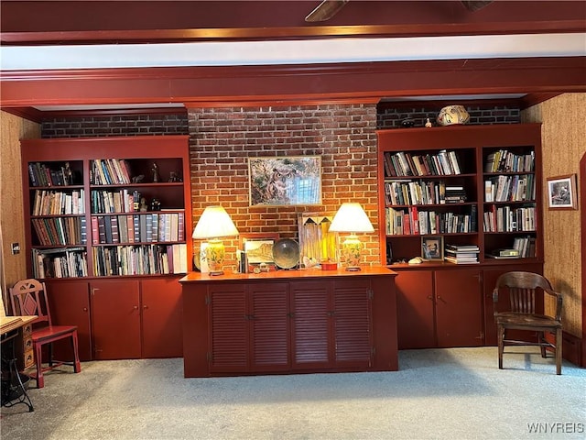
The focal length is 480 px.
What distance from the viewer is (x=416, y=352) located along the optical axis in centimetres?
503

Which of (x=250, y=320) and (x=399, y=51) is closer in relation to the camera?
(x=399, y=51)

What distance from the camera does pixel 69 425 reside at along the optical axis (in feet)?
11.5

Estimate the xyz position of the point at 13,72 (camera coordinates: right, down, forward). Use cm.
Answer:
(-221, -116, 378)

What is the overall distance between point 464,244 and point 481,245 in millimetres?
285

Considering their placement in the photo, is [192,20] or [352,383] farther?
[352,383]

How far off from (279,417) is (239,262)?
162cm

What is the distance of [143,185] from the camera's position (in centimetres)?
503

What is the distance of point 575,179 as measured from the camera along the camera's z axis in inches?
177

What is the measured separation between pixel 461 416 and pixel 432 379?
0.77 meters

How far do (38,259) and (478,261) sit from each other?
15.1 ft

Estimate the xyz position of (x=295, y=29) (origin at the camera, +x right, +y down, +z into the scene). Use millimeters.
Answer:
(13, -1049, 2643)

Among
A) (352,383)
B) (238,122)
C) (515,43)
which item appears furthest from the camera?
(238,122)

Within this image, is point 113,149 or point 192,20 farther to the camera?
point 113,149

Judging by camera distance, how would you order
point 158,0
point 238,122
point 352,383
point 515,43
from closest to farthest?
point 158,0
point 515,43
point 352,383
point 238,122

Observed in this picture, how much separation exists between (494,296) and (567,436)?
65.6 inches

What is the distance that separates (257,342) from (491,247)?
2933 mm

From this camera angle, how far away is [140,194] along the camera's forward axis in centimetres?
533

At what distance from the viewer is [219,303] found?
4.38 metres

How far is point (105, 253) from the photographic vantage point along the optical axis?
5062 millimetres

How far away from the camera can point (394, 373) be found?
4371mm

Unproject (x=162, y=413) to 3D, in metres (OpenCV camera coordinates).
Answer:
(-1.00, 1.48, 3.67)

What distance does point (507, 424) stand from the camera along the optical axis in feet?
10.9
